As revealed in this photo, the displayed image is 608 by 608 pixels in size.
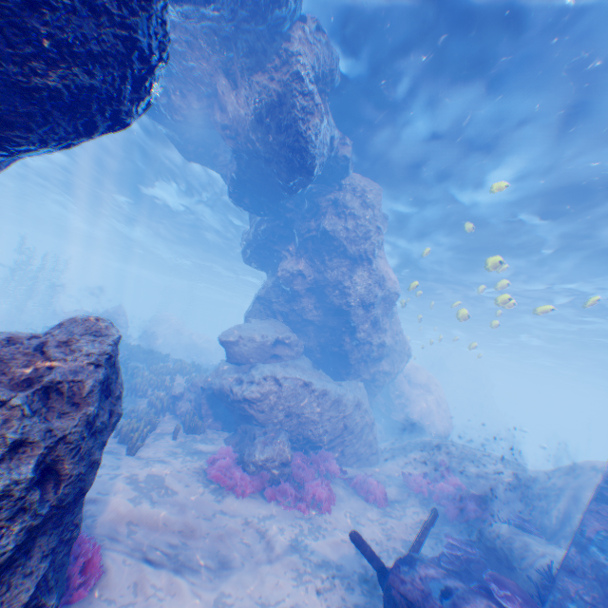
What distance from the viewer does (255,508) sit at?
8453 mm

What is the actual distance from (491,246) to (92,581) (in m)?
19.7

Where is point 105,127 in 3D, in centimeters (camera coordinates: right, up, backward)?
(-254, 226, -389)

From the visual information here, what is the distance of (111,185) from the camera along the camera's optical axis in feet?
74.3

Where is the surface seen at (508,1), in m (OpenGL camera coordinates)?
(4.64, 6.85, -6.89)

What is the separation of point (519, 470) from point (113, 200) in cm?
3210

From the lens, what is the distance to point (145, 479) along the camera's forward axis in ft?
25.6

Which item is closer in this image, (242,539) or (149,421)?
(242,539)

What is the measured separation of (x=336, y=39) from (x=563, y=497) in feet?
50.7

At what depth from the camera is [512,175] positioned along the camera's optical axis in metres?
11.7

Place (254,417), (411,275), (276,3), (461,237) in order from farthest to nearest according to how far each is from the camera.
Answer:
(411,275)
(461,237)
(254,417)
(276,3)

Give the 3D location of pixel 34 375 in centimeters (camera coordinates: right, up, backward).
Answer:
(-299, -80, -337)

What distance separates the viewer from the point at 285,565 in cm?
688

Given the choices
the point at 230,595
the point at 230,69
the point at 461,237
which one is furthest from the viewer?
the point at 461,237

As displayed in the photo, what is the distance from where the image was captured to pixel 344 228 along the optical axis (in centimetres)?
1324

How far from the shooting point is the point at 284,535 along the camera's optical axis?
7855 mm

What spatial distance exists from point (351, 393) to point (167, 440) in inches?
297

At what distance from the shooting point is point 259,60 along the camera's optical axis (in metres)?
7.97

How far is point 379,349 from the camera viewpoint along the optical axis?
1548 cm

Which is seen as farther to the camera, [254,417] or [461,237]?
[461,237]

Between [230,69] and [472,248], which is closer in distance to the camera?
[230,69]

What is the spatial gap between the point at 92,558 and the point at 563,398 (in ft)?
313

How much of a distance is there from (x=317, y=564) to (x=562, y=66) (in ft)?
45.4
